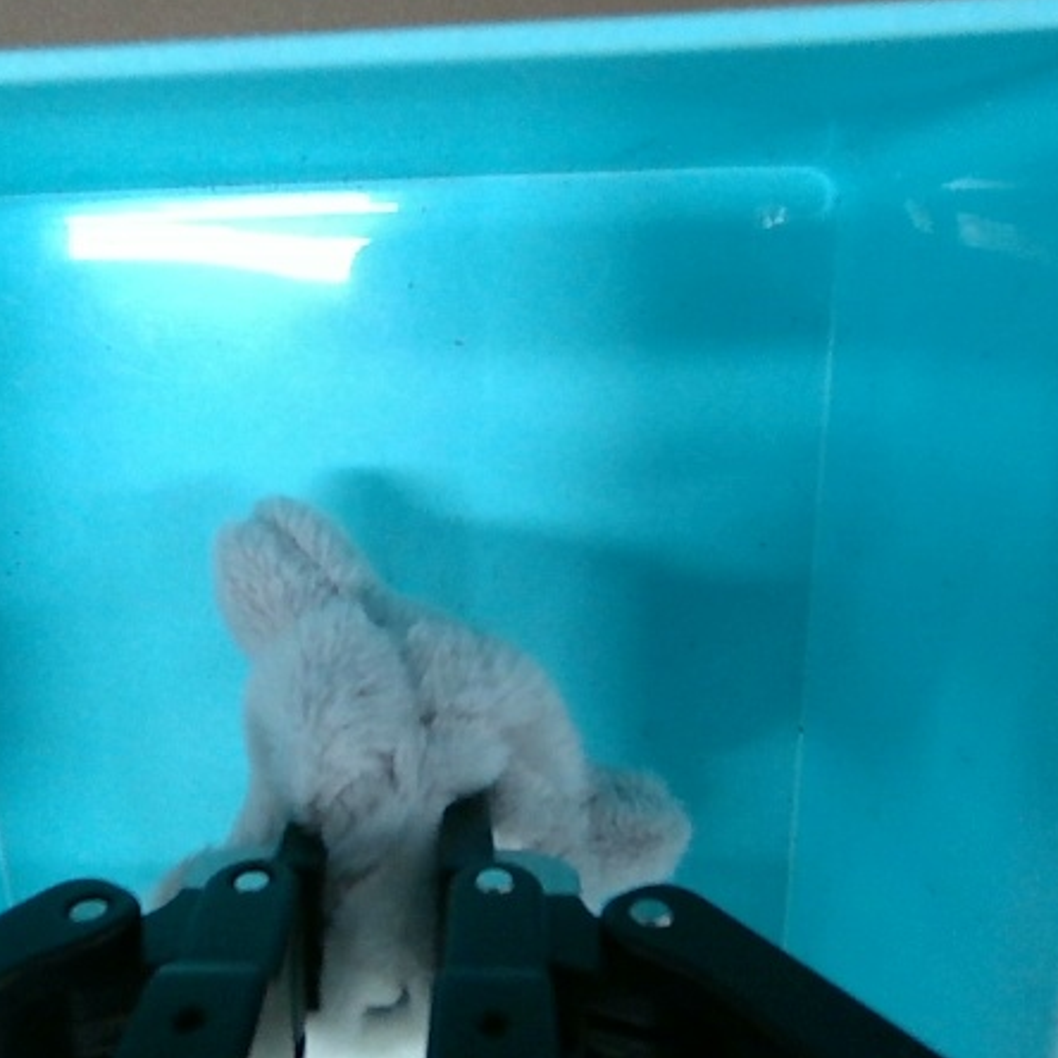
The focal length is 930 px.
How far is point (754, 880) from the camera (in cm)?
24.9
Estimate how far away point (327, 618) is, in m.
0.158
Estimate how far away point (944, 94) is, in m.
0.131
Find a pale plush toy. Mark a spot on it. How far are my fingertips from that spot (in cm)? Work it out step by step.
Where the fingertips would meet: pixel (395, 847), depth ≈ 16.4 cm
Pale plush toy: pixel (401, 716), depth ≈ 14.7 cm
Ahead = object depth - fingertip depth = 14.7 - 16.4 = -1.7 cm
Right of the fingertips ≈ 0.2 cm
Down from the fingertips ≈ -2.8 cm
Total distance = √(ahead² + right² + down²) = √((-1.7)² + 0.2² + (-2.8)²) = 3.3 cm
